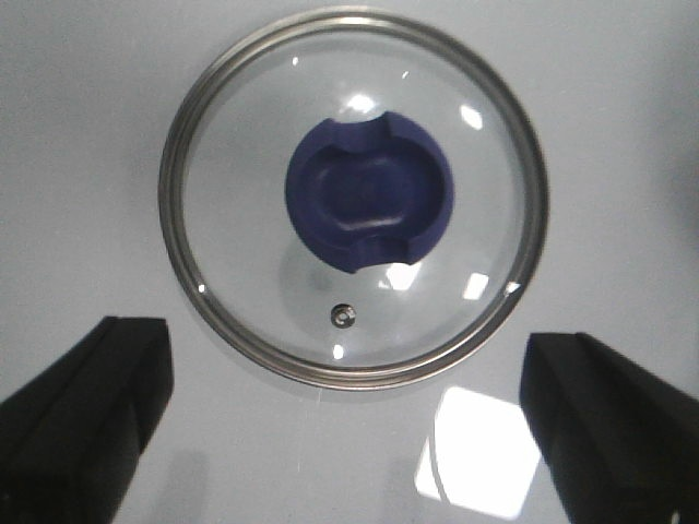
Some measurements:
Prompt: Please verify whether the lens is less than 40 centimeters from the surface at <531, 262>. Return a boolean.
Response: true

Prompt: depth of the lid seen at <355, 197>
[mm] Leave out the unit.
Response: 196

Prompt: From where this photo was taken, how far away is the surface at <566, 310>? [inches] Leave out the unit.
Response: 10.0

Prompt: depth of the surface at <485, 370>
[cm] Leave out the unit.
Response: 25.3

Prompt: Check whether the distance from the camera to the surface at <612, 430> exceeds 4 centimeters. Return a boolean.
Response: true

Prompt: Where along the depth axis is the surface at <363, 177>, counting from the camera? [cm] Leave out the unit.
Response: 19.6

